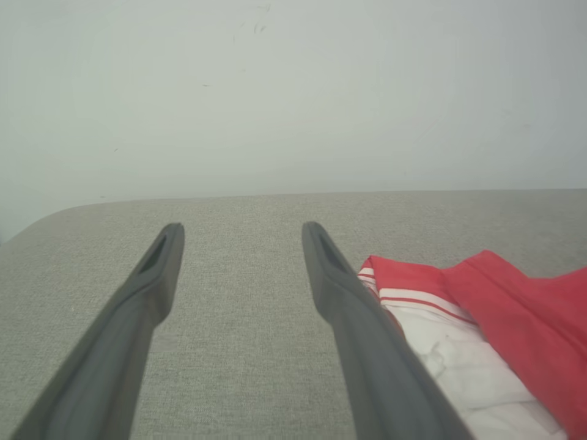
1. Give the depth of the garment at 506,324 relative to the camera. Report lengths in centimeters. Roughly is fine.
22 centimeters
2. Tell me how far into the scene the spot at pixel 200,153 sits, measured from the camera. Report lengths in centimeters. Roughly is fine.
62 centimeters
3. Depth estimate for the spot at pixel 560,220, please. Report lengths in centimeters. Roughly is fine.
42 centimeters
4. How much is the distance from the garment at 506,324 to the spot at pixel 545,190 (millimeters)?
420 millimeters
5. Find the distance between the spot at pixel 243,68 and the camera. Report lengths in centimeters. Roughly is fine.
54 centimeters
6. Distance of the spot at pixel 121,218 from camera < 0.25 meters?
no
